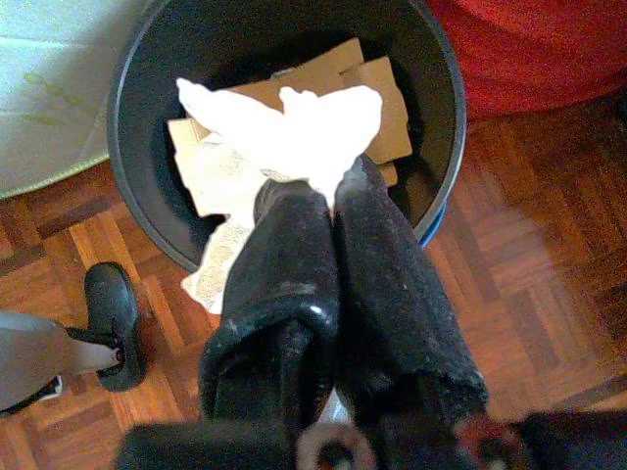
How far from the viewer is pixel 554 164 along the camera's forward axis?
2.048 feet

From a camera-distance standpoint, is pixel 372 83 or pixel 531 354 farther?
pixel 531 354

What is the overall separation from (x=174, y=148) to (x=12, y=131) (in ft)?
0.641

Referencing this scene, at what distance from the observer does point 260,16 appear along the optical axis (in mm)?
401

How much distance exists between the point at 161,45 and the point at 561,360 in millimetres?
690

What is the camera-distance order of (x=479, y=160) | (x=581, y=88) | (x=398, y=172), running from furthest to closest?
(x=479, y=160), (x=581, y=88), (x=398, y=172)

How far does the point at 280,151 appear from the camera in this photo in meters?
0.076

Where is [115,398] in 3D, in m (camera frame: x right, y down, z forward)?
(-0.309, 0.262, 0.615)

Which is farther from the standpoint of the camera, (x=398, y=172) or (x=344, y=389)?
(x=398, y=172)

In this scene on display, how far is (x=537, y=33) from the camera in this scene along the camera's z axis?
37.5cm

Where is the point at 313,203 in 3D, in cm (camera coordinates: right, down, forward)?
(0.0, -0.5, 6.7)

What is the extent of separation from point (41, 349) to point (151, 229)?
0.606 ft

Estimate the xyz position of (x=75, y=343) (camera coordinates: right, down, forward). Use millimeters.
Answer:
(-284, 136, 472)

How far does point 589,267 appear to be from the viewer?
616 millimetres

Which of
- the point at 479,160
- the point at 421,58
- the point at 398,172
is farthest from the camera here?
the point at 479,160

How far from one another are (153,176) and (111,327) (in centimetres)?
32.6

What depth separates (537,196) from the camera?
627mm

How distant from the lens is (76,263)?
625 mm

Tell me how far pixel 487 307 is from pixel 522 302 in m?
0.055

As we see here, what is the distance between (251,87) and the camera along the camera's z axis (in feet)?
1.478

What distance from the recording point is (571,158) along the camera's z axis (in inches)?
24.46

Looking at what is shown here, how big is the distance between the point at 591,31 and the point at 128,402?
2.512ft
